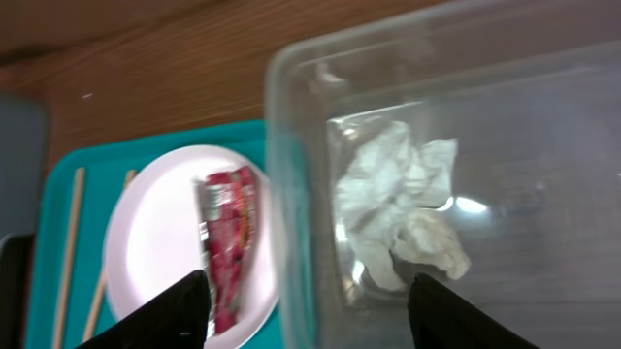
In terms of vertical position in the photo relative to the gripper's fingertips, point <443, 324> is further down.
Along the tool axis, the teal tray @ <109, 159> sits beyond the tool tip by 257 millimetres.
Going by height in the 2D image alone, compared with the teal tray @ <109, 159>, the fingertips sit lower.
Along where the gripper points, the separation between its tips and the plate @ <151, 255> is 174 millimetres.
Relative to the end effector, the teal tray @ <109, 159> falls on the left.
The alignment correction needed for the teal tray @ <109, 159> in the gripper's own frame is 228 millimetres to the left and 63 millimetres down.
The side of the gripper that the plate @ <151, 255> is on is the left.
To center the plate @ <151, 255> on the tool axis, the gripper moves 155 millimetres to the left and 131 millimetres down.
